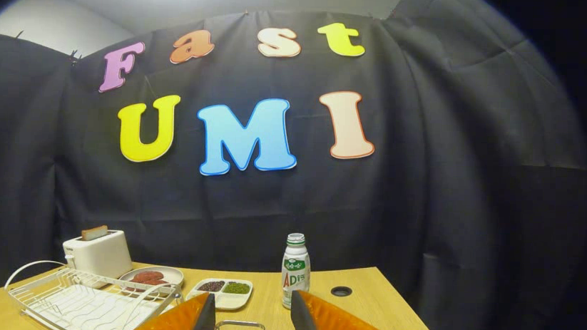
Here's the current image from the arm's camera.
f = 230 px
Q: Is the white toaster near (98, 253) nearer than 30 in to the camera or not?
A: Yes
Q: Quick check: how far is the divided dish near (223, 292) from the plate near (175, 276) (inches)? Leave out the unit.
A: 7.9
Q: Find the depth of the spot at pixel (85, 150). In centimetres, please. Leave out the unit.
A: 75.9
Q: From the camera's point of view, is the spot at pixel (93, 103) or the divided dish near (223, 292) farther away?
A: spot at pixel (93, 103)
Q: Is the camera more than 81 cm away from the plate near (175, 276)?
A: No
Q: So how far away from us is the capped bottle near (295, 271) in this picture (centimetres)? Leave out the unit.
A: 41.9
